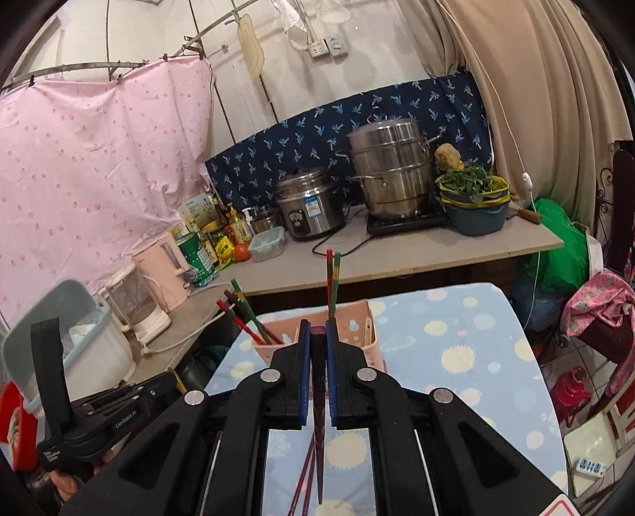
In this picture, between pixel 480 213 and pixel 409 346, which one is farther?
pixel 480 213

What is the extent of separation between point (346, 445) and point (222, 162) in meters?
1.359

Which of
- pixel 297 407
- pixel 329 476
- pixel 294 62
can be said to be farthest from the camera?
pixel 294 62

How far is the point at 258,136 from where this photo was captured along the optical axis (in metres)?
1.076

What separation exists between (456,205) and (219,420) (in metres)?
0.728

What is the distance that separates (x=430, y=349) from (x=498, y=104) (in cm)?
97.3

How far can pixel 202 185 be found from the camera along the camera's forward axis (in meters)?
1.240

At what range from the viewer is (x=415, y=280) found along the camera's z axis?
0.695 metres

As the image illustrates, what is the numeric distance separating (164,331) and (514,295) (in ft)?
4.193

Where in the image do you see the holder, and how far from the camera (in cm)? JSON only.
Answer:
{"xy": [356, 333], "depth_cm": 39.3}

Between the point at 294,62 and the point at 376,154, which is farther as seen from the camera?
the point at 294,62

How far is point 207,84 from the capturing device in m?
1.010

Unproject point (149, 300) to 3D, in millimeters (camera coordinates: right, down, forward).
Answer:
(-631, 125, 748)

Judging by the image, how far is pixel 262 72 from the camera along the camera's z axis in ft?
3.220

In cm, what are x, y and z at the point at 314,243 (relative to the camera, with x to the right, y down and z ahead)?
(-1.8, -8.8, 95.2)

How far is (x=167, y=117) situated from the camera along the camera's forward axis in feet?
2.860

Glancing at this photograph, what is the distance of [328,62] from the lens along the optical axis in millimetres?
907

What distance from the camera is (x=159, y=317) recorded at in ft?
2.222
